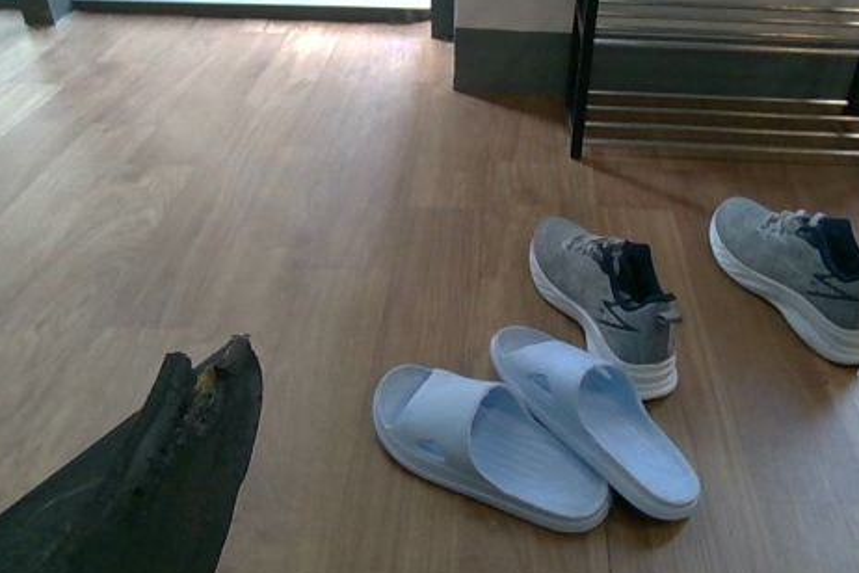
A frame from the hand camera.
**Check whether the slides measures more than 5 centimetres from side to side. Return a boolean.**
true

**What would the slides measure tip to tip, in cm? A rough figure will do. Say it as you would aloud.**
twenty-three centimetres

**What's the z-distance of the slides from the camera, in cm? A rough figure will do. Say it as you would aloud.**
sixty-seven centimetres

